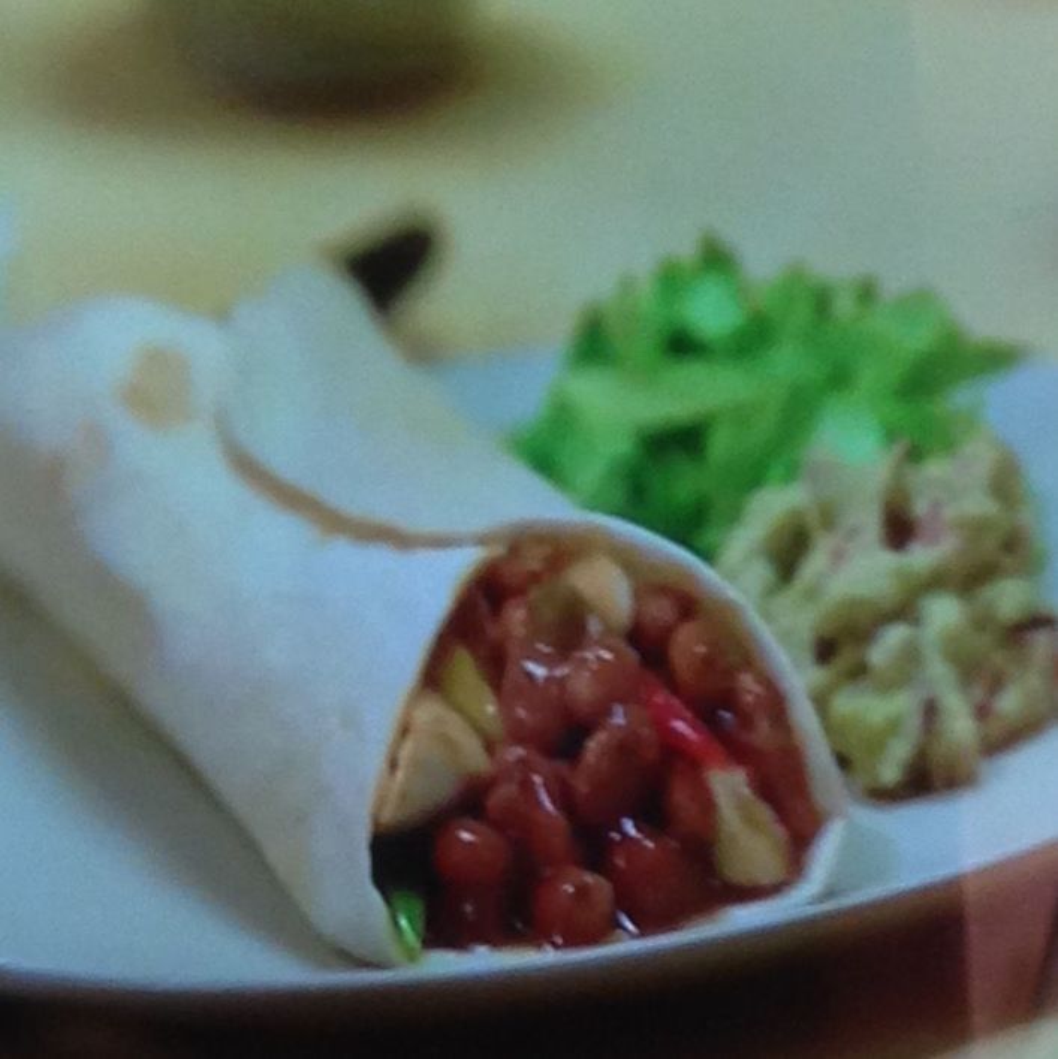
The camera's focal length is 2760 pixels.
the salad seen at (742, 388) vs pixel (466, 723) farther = salad seen at (742, 388)
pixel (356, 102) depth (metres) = 0.43
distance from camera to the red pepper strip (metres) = 0.39
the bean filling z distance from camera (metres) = 0.38
